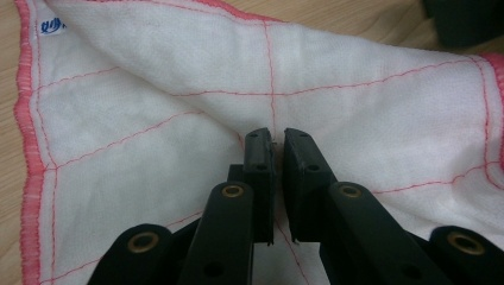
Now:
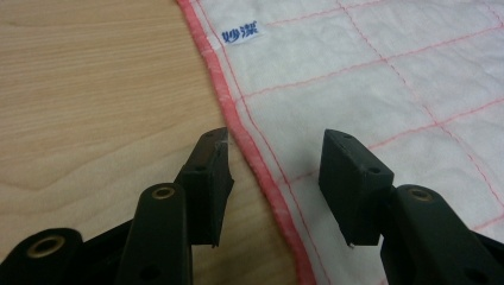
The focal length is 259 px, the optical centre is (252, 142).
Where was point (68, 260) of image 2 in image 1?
on the gripper
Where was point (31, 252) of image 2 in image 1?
on the gripper
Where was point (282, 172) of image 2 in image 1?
hidden
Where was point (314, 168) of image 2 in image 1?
hidden
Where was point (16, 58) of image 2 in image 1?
out of view
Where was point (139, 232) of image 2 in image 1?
on the gripper
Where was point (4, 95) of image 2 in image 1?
out of view
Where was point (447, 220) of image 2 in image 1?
on the gripper
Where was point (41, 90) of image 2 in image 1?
out of view
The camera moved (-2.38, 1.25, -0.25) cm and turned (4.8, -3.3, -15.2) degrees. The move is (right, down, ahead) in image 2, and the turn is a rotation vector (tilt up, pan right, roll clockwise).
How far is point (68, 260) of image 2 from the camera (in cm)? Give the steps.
In image 1: it moves with the camera, so can't triangulate
Depth by eye ≈ 5.2 cm
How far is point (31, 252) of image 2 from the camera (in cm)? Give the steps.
In image 1: it moves with the camera, so can't triangulate
Depth by eye ≈ 5.4 cm
